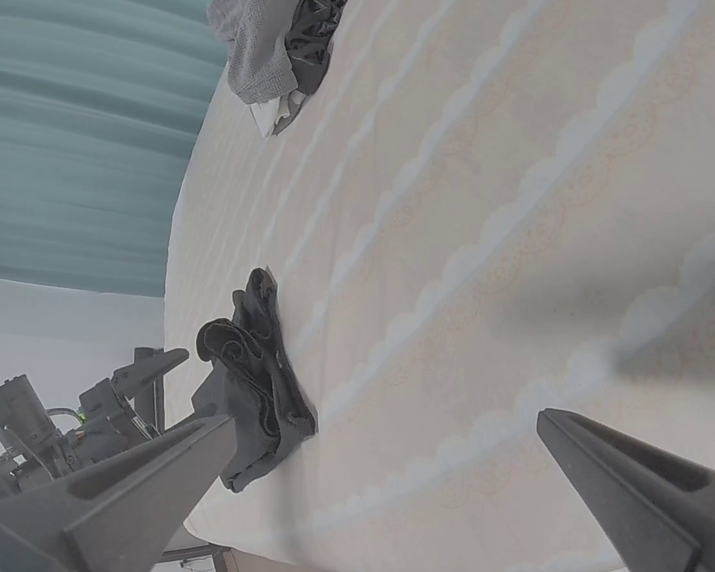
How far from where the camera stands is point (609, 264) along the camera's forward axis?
110mm

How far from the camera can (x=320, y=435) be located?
27.0cm

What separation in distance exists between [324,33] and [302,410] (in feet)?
1.334

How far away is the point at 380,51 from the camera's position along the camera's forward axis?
0.244 m

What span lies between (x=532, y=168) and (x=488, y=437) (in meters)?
0.132

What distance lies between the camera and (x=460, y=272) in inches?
6.68

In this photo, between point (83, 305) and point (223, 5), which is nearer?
point (223, 5)

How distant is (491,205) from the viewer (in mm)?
156

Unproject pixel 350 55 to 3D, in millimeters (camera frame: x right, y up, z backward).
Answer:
(-9, 230, -287)

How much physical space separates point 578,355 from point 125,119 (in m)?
1.994

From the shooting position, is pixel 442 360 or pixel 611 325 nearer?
pixel 611 325

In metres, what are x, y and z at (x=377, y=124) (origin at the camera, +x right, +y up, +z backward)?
(0.015, 0.126, -0.239)

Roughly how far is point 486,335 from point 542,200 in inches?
2.73

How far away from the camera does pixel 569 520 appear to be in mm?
111

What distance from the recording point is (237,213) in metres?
0.531

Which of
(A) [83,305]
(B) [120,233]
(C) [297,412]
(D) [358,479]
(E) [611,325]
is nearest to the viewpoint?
(E) [611,325]

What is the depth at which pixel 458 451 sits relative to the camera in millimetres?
161

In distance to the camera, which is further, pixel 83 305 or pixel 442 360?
pixel 83 305

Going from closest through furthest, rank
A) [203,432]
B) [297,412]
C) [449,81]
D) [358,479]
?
1. [203,432]
2. [449,81]
3. [358,479]
4. [297,412]

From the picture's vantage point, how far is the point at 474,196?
6.49 inches

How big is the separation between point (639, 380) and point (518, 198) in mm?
96

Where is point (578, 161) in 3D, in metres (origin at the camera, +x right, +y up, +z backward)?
(0.096, 0.053, -0.120)

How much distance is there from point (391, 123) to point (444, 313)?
0.477ft
